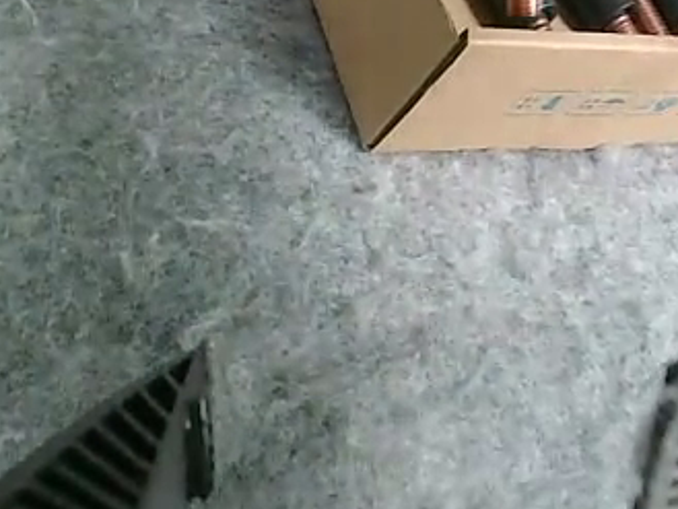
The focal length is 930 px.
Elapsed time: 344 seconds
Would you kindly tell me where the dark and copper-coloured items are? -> The dark and copper-coloured items are in the cardboard container.
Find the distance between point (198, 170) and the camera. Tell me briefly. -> 23.0 cm, roughly.
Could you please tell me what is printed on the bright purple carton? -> The carton is actually plain brown, and it has faint blue markings printed on its side.
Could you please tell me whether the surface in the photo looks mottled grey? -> Yes, the surface looks mottled grey.
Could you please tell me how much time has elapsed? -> The elapsed time is 344 seconds.
